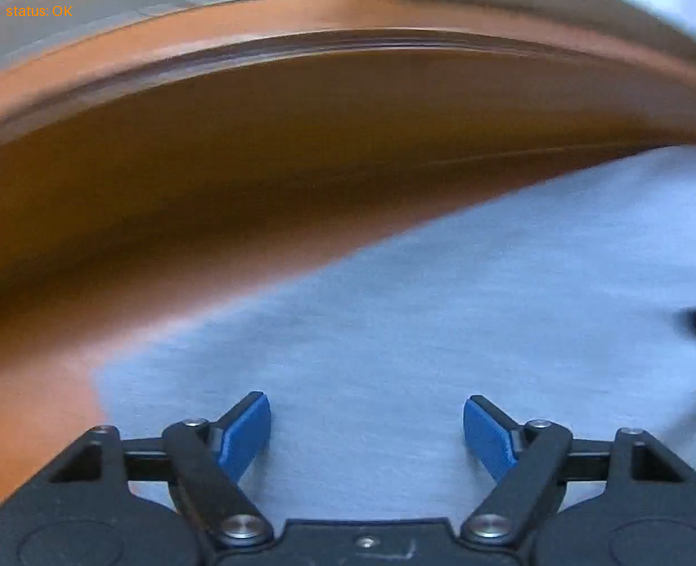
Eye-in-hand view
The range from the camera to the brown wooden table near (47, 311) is 167mm.
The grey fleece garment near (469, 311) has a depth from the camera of 182mm.
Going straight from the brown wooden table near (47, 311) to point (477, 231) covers 228mm.
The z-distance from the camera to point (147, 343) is 163mm.
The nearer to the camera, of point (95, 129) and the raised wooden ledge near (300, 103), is point (95, 129).
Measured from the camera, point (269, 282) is 188mm away.
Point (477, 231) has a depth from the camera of 218mm.
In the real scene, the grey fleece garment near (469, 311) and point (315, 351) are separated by 71mm, point to point.
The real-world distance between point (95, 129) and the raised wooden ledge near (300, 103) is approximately 103mm.
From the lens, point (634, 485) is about 61mm away.
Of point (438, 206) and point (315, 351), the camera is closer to point (315, 351).
